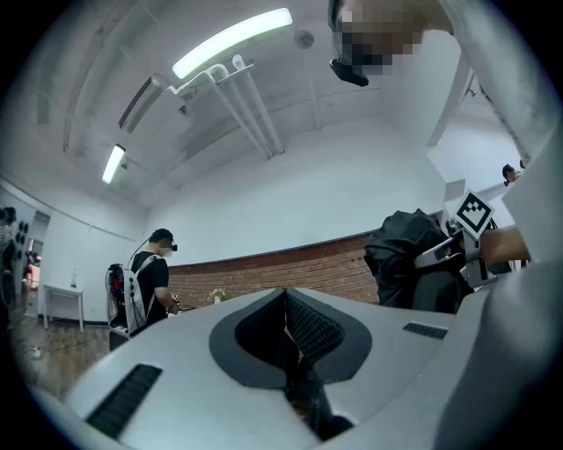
Q: Is a brick wall in the frame? Answer yes or no.
A: Yes.
